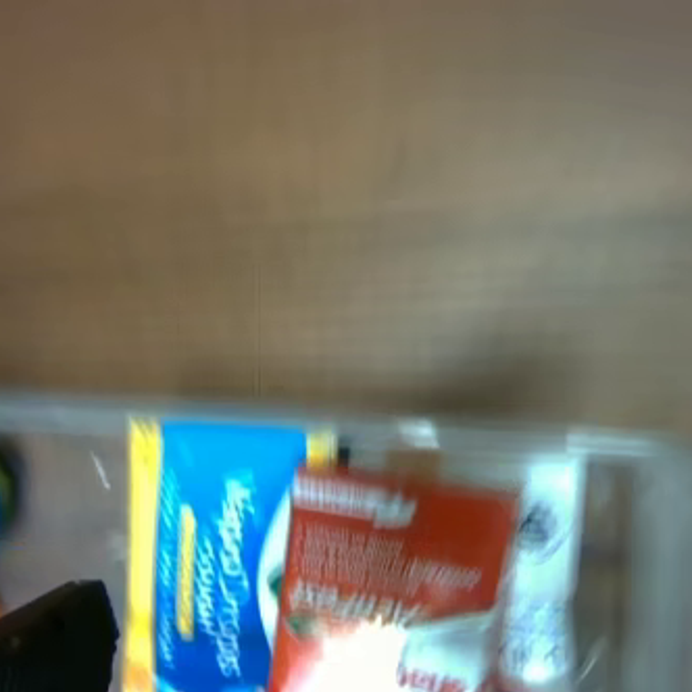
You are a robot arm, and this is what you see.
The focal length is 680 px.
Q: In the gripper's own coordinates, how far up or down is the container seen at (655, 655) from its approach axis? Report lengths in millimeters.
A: down 131 mm
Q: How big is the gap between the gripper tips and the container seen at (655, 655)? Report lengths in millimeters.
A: 194 mm
